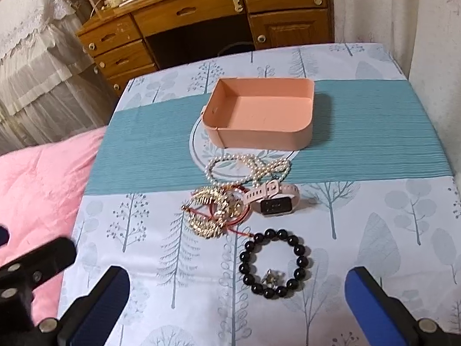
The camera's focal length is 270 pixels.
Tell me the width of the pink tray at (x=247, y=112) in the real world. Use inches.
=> 7.3in.
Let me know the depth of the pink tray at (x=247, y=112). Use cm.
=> 46.6cm.
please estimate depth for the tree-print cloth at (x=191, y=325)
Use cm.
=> 31.1cm.
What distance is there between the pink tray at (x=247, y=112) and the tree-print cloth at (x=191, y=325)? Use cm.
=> 36.0cm.
